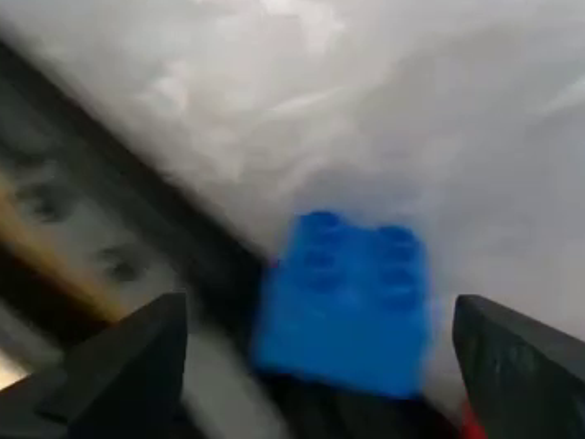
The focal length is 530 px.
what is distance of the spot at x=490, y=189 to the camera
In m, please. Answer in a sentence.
Along the camera's viewing axis, the spot at x=490, y=189 is 0.119 metres out.

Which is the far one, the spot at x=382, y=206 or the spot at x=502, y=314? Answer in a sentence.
Comparing the spot at x=382, y=206 with the spot at x=502, y=314, the object at greater depth is the spot at x=382, y=206.

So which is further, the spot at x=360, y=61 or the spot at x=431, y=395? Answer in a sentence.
Out of the spot at x=360, y=61 and the spot at x=431, y=395, the one further from the camera is the spot at x=431, y=395.

